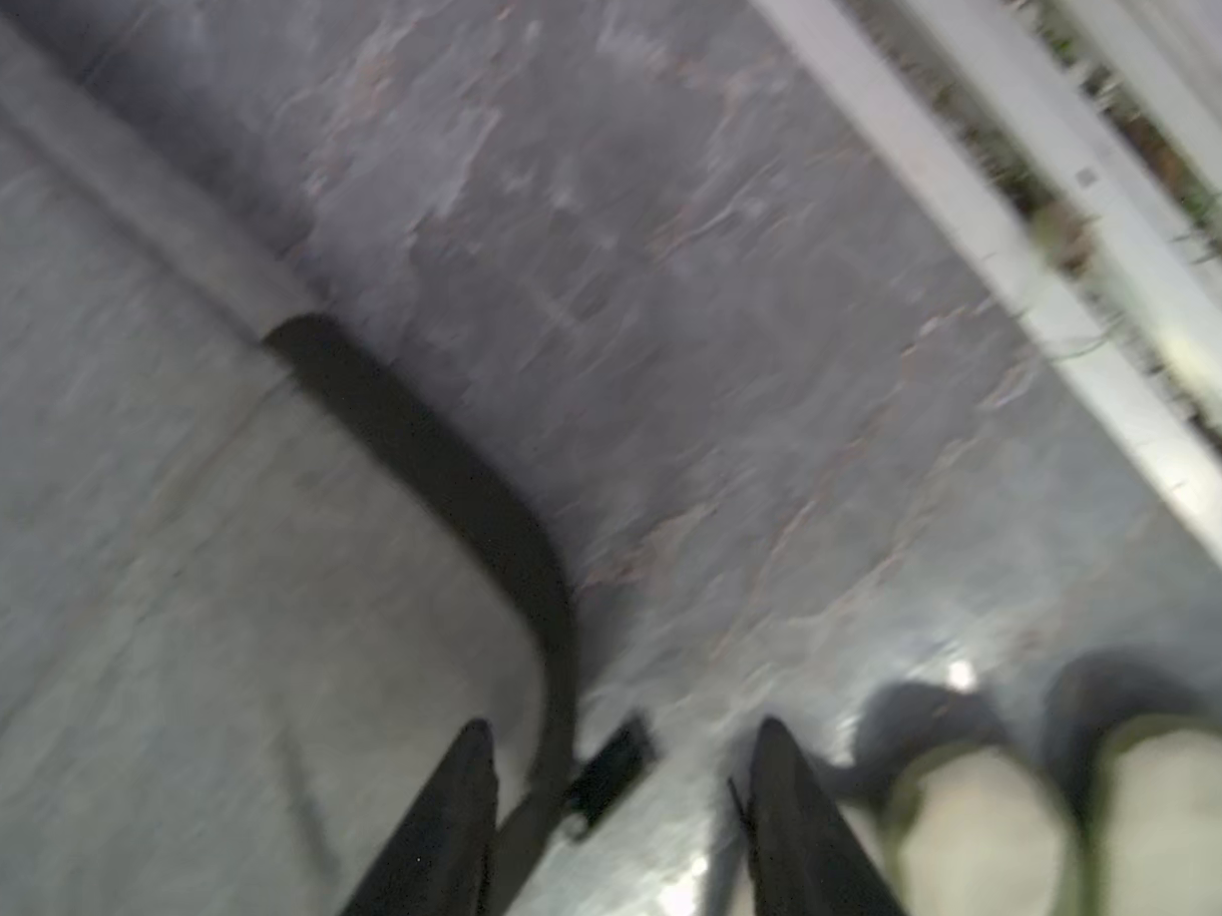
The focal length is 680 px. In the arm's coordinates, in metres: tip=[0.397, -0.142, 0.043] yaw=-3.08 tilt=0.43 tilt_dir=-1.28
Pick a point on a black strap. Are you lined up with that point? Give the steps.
Black strap: at (442, 473)
Where the gripper would land: (628, 669)
Error right in the image: about -0.035 m
Error up in the image: about 0.035 m
Image right, in the arm's axes = (cos(yaw), sin(yaw)) = (cos(-3.08), sin(-3.08)) = (-0.998, -0.062)
Image up, in the arm's axes = (-sin(yaw), cos(yaw)) = (0.062, -0.998)
Move = error right * image right + error up * image up = -0.035 * (-0.998, -0.062) + 0.035 * (0.062, -0.998) = (0.037, -0.033) m
Goal = tip + move = (0.397, -0.142) + (0.037, -0.033) = (0.434, -0.175) m
Length of the move = sqrt(0.037^2 + (-0.033)^2) = 0.050 m
Lined up (within 0.02 m)? 0.050 >= 0.02, so no
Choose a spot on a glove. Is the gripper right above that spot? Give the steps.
Glove: at (983, 836)
Where the gripper would land: (628, 669)
Error right in the image: about 0.059 m
Error up in the image: about -0.017 m
Image right, in the arm's axes = (cos(yaw), sin(yaw)) = (cos(-3.08), sin(-3.08)) = (-0.998, -0.062)
Image up, in the arm's axes = (-sin(yaw), cos(yaw)) = (0.062, -0.998)
Move = error right * image right + error up * image up = 0.059 * (-0.998, -0.062) + (-0.017) * (0.062, -0.998) = (-0.060, 0.013) m
Goal = tip + move = (0.397, -0.142) + (-0.060, 0.013) = (0.337, -0.129) m
Length of the move = sqrt((-0.060)^2 + 0.013^2) = 0.061 m
Lined up (within 0.02 m)? 0.061 >= 0.02, so no
